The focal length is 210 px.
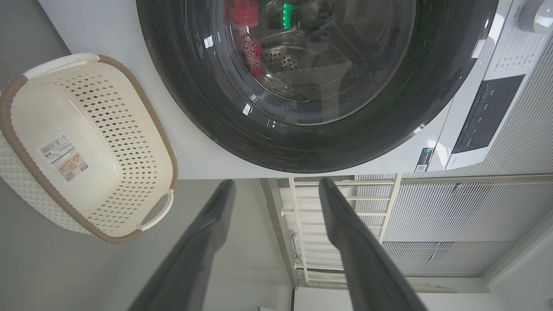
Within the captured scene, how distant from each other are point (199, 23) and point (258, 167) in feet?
1.028

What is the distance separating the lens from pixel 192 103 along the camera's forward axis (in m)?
0.377

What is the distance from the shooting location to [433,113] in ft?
1.079

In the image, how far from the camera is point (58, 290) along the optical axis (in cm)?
36.4

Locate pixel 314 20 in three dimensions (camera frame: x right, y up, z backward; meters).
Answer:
(0.068, 0.267, -0.373)

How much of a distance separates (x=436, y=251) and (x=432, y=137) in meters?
2.608

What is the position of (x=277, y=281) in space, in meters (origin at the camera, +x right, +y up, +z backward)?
(-0.001, -1.159, -2.130)

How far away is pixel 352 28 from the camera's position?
358mm

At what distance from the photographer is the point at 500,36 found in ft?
0.961

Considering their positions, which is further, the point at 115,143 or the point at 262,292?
the point at 262,292

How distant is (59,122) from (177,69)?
27.1cm

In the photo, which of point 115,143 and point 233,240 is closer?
point 115,143

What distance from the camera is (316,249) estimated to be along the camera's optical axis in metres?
2.518

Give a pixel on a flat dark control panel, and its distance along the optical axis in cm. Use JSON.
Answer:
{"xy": [488, 114], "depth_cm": 37.5}

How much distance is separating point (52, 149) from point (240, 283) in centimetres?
114.1

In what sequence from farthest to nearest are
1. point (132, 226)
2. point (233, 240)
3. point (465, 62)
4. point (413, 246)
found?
point (413, 246)
point (233, 240)
point (132, 226)
point (465, 62)

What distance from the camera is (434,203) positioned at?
1815 millimetres

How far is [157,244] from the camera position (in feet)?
2.026
